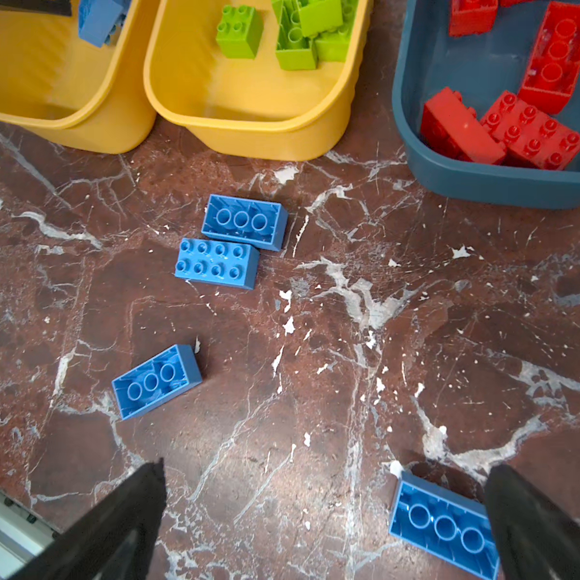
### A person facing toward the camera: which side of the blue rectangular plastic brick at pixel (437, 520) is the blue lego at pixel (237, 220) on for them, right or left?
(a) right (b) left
a

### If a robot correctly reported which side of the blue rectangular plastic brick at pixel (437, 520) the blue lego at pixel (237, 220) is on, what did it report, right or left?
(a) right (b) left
b

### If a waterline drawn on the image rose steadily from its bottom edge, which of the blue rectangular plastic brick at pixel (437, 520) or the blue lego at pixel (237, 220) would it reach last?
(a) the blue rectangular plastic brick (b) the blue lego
b

